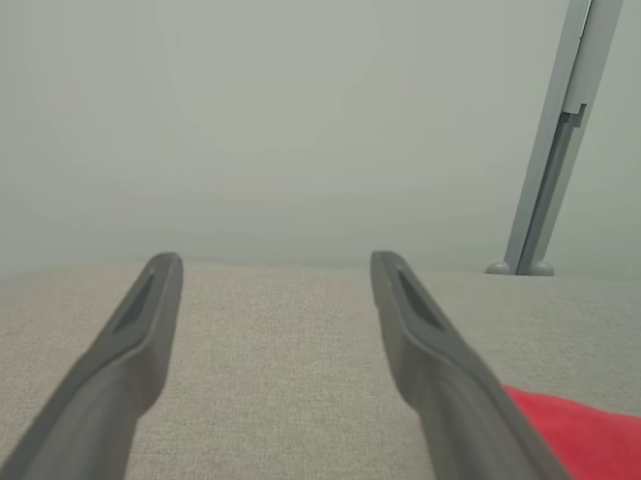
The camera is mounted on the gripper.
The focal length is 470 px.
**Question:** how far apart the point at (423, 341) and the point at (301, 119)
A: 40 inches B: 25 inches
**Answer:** B

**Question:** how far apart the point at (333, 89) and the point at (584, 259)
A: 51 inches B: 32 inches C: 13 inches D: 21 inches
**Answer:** D

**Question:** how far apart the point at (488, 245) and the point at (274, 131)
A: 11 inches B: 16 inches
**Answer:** B

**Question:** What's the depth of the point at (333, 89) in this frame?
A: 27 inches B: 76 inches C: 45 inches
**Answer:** A

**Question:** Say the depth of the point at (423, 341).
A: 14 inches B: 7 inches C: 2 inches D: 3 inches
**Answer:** D

